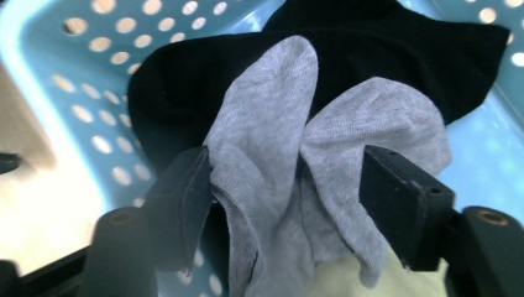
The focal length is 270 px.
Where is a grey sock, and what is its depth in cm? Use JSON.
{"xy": [382, 114], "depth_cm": 11.2}
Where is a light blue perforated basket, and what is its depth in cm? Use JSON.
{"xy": [77, 45], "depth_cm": 11.8}
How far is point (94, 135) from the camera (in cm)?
10.6
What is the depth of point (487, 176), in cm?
16.6
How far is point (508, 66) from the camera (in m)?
0.154
